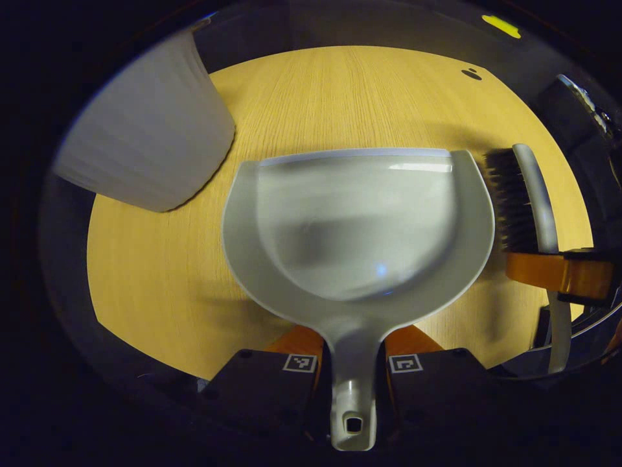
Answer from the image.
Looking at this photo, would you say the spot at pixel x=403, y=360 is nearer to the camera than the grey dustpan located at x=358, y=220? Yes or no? Yes.
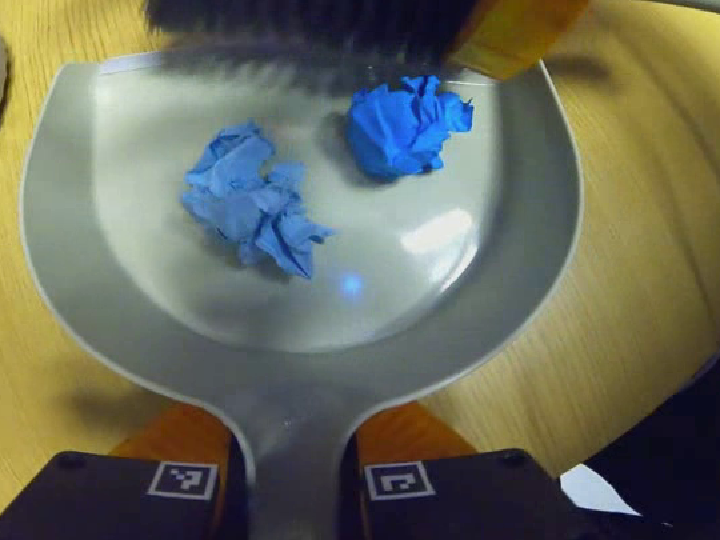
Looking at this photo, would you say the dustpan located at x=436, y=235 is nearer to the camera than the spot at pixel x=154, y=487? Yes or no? No.
